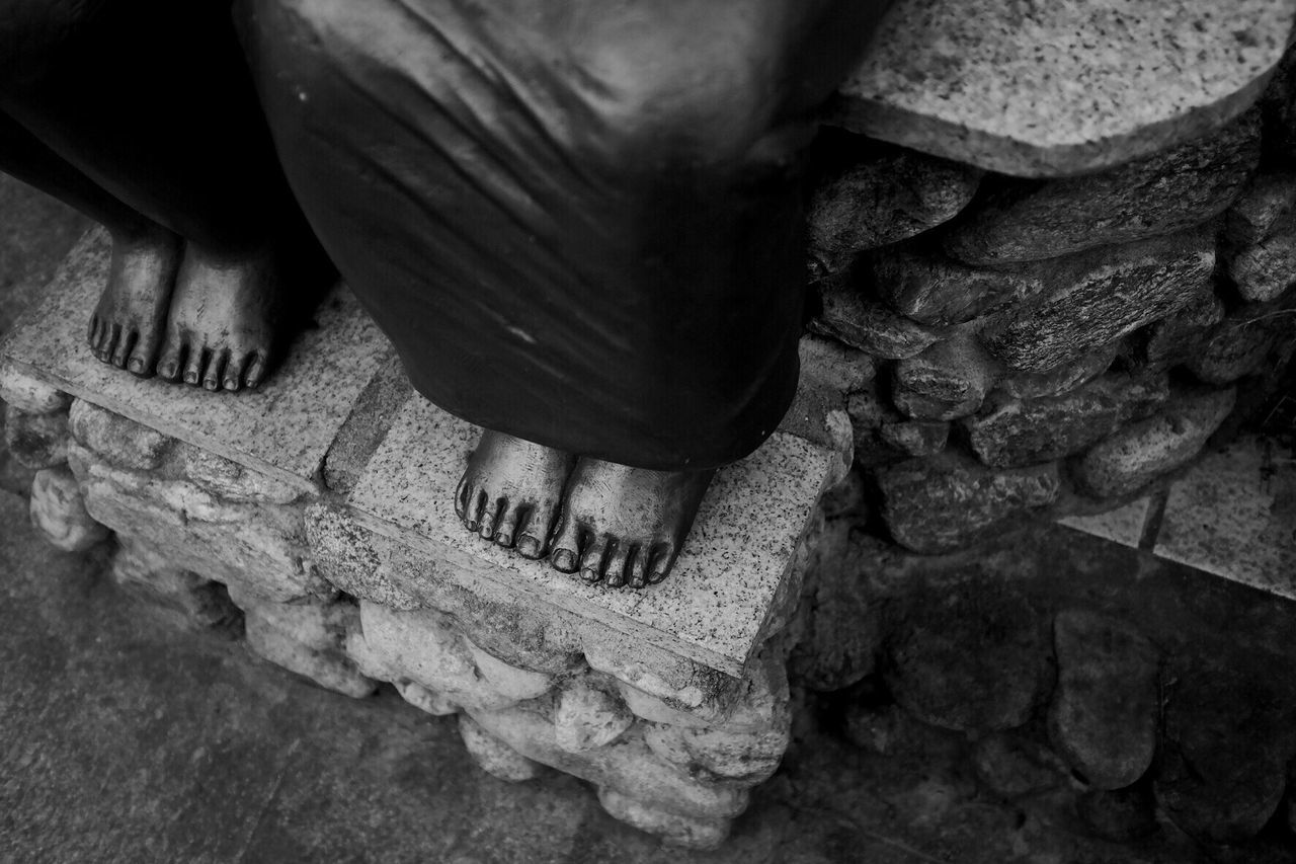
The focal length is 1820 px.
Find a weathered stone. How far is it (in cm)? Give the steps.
Location: (1110, 203)
Edges: (947, 249), (1258, 158)
Apparent size = sqrt((1258 - 947)**2 + (249 - 158)**2) = 324 px
True size ~ 31.0 cm
Distance from the camera = focal length * true size / apparent size = 1820 * 31.0 / 324 = 174.1 cm
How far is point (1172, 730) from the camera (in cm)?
212.8
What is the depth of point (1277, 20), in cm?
151.9
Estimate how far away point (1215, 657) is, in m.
2.155
